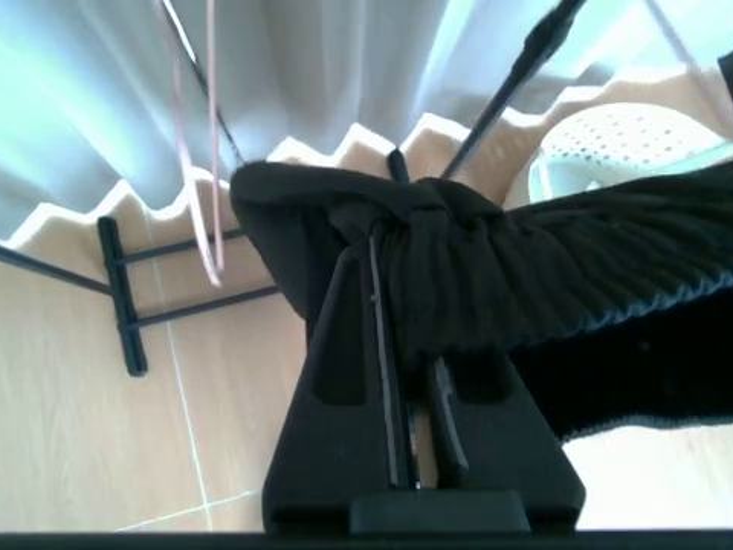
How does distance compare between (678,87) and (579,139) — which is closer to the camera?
(579,139)

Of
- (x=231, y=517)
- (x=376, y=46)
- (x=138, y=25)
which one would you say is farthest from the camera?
(x=231, y=517)

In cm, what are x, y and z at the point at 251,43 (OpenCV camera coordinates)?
(-18.6, -37.5, 80.9)

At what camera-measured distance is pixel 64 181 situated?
1.06m

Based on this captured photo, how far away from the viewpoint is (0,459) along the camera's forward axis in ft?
3.68

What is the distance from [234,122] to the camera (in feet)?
3.21

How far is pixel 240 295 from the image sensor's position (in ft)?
4.06

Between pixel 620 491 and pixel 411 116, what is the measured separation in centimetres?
101.6

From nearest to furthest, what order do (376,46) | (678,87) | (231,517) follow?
1. (376,46)
2. (231,517)
3. (678,87)

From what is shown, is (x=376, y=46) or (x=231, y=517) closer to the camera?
(x=376, y=46)

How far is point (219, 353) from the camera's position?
1216 millimetres

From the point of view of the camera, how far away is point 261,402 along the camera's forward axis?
1.20 meters

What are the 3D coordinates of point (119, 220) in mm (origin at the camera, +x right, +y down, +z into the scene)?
(-622, -137, 1255)

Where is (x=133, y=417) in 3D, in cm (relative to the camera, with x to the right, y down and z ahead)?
(-54.8, 33.7, 117.0)

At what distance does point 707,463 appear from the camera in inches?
48.90

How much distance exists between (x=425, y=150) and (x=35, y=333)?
1077mm

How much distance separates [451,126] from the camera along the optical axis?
135.4cm

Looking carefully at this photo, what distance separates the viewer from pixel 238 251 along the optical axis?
126.5 cm

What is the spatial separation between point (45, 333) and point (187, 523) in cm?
56.4

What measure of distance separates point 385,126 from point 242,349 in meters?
0.64

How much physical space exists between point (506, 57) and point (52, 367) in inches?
48.68

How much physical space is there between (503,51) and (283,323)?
777 millimetres
